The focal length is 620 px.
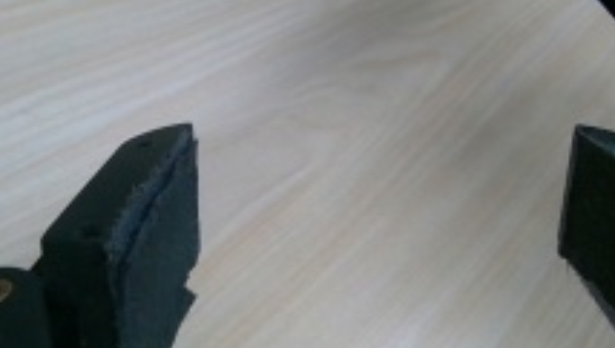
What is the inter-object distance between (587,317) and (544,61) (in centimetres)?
17.8

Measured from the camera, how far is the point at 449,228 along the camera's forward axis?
316mm

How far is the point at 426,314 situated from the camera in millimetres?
287

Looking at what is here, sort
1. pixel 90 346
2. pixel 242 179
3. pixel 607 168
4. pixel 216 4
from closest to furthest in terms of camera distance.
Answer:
pixel 90 346 → pixel 607 168 → pixel 242 179 → pixel 216 4

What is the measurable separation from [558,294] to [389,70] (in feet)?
0.49

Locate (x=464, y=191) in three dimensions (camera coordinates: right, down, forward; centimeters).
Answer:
(8.4, 0.9, 33.2)

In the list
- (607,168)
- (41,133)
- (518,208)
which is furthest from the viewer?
(518,208)

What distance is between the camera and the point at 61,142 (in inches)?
9.59

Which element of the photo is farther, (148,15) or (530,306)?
(530,306)

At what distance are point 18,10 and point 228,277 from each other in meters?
0.14

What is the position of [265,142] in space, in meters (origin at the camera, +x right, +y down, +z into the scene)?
(-0.019, -0.015, 0.287)

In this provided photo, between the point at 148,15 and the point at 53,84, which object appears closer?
the point at 53,84

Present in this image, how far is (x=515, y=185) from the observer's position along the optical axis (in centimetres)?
35.2

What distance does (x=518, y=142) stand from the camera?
0.37 metres

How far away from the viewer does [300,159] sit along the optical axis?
0.29 metres

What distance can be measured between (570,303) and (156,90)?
0.784 feet

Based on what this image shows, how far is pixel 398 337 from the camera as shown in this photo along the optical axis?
10.85 inches

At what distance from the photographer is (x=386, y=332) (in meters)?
0.27

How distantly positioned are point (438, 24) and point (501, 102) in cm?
6.2

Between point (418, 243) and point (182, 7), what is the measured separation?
16.1 centimetres

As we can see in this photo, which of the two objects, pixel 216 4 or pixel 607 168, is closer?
pixel 607 168

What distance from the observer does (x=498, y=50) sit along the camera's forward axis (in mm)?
402

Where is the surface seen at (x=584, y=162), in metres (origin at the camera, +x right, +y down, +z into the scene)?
(0.043, -0.002, 0.095)
